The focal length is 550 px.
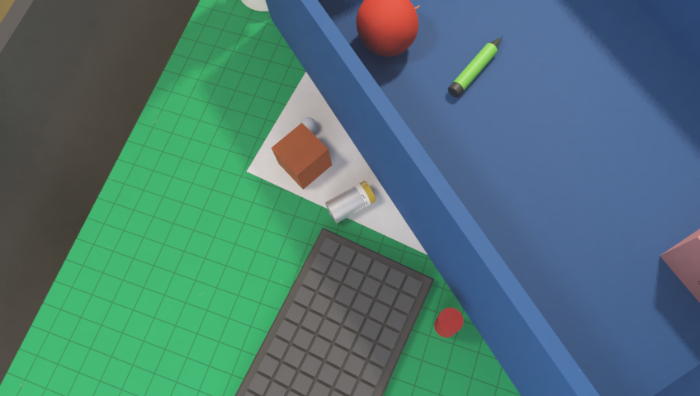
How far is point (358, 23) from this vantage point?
62.6 centimetres

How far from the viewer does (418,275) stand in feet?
1.85

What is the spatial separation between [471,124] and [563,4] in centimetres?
20.2

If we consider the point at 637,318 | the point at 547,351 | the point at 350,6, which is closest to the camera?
the point at 547,351

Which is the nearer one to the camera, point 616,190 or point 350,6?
point 616,190

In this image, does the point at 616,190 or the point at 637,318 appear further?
the point at 616,190

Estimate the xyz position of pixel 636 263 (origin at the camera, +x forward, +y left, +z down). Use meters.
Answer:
(0.566, -0.295, 0.068)

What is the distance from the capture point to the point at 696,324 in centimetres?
54.3

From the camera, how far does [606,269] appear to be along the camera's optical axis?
22.28 inches

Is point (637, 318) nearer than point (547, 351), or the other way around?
point (547, 351)

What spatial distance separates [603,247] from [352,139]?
0.29 metres

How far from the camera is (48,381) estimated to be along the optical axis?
0.57m

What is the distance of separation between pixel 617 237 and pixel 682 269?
66mm

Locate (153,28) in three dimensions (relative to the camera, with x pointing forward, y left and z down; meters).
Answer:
(0.809, 0.289, -0.250)

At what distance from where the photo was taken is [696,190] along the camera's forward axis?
1.928 feet

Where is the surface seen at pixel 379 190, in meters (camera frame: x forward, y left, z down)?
(0.613, -0.033, -0.008)

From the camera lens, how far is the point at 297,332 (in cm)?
55.0

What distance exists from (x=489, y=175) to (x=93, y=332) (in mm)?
458

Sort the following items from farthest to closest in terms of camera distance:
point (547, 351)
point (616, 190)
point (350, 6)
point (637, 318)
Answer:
1. point (350, 6)
2. point (616, 190)
3. point (637, 318)
4. point (547, 351)

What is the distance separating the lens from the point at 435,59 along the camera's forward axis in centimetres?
66.1

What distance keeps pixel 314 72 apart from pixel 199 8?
8.21 inches

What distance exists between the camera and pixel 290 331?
0.55m

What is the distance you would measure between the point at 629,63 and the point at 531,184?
197 millimetres
